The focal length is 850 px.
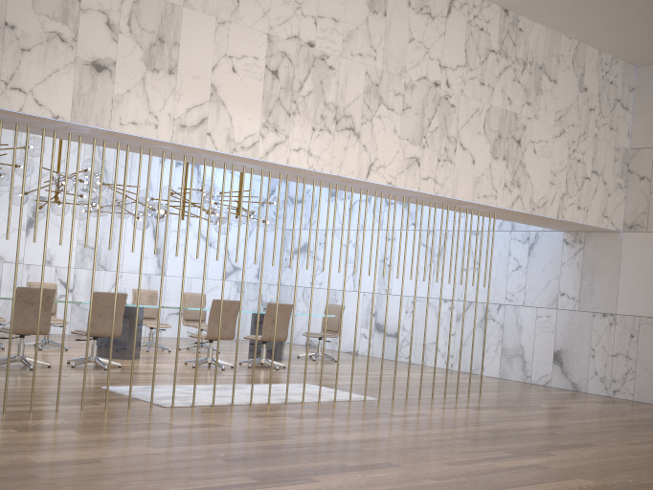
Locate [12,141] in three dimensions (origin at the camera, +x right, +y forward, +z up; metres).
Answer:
(-5.54, 14.79, 1.84)

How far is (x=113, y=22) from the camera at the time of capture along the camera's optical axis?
289 inches

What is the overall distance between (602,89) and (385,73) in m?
4.51

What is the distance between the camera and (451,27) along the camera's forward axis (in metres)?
10.4

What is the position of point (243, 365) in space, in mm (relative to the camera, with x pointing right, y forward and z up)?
(-1265, 12847, -1835)

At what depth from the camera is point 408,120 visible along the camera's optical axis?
32.4ft

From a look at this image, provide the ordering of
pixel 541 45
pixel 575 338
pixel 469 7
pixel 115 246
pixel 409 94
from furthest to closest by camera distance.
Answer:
pixel 115 246, pixel 575 338, pixel 541 45, pixel 469 7, pixel 409 94

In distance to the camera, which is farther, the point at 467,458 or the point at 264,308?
the point at 264,308

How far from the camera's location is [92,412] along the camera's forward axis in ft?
24.5

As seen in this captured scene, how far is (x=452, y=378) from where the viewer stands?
1370cm

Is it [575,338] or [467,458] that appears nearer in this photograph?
[467,458]

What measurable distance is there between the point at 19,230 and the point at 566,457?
5.07 meters

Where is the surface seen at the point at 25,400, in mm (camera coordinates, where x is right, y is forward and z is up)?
(-2816, 7743, -1455)

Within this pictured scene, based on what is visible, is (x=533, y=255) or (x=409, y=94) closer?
(x=409, y=94)

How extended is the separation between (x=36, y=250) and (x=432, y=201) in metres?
7.80

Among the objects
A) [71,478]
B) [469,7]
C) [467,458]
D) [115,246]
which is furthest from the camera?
[115,246]

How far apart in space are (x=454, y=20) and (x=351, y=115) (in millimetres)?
2104

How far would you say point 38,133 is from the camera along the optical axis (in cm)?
782

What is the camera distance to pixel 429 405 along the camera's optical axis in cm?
1009

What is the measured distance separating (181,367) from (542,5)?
667 cm

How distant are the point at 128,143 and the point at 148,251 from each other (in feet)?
29.2

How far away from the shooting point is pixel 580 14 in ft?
36.4

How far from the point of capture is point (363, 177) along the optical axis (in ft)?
30.9
